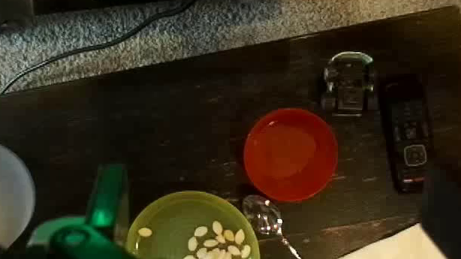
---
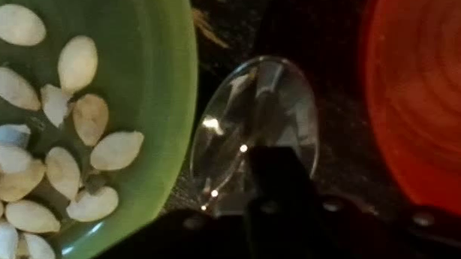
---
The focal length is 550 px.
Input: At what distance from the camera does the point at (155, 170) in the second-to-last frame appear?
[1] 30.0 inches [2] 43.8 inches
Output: [1] 30.0 inches
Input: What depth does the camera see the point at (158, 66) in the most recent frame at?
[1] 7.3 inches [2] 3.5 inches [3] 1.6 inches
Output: [1] 7.3 inches
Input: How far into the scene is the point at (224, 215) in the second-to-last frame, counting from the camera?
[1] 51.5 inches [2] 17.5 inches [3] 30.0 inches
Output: [3] 30.0 inches
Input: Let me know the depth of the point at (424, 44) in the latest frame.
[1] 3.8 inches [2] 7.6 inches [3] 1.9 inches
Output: [2] 7.6 inches
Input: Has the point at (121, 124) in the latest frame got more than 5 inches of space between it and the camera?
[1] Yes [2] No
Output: [1] Yes
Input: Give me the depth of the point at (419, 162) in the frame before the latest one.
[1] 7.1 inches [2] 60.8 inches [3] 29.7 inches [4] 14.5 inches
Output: [3] 29.7 inches
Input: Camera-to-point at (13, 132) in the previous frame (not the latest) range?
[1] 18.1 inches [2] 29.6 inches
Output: [2] 29.6 inches
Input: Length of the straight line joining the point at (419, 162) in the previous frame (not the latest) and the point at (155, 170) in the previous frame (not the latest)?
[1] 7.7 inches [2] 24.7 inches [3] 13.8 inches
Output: [3] 13.8 inches
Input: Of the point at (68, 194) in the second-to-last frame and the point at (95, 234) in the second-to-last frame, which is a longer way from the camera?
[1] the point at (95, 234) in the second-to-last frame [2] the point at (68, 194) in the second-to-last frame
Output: [2] the point at (68, 194) in the second-to-last frame
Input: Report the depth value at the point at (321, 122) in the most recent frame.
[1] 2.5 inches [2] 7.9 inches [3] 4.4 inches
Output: [2] 7.9 inches
